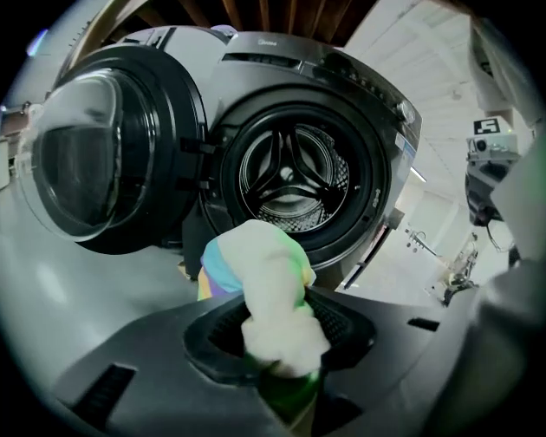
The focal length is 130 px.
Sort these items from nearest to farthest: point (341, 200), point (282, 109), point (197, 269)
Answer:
point (282, 109) < point (341, 200) < point (197, 269)

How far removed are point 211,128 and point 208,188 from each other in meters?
0.136

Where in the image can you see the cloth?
(263, 290)

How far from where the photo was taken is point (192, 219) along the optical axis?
0.343 metres

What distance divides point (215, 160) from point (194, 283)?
472mm

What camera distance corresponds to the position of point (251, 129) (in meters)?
0.256

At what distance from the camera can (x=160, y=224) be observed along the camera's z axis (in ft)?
0.821

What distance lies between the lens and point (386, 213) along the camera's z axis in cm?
32.0

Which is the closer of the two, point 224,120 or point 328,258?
point 224,120

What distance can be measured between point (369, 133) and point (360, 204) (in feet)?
0.605

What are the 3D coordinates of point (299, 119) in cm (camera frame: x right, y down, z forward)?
(5.9, -22.4, 25.1)

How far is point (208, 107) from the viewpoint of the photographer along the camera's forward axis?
0.227 metres

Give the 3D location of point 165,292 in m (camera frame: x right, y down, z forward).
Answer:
(-0.410, 0.282, 0.379)

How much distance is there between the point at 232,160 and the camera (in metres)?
0.283

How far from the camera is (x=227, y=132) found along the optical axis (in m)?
0.255

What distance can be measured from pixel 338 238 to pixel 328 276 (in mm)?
161

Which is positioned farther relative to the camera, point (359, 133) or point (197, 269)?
point (197, 269)

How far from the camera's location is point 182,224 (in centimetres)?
35.4
